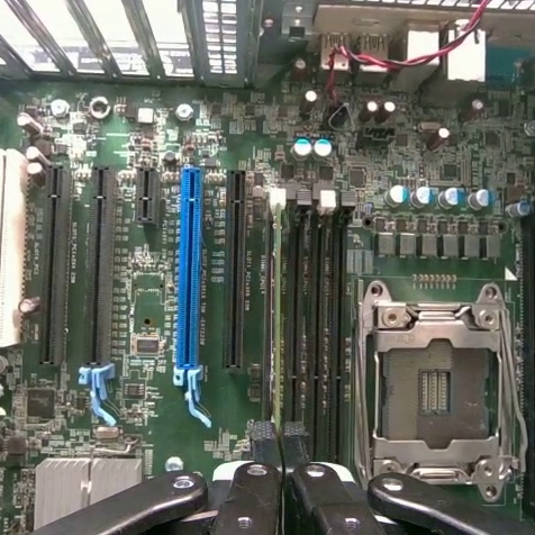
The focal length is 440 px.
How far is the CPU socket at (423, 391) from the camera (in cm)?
21.1
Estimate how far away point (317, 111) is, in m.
0.214
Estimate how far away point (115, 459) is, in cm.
20.0
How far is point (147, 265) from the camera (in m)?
0.207
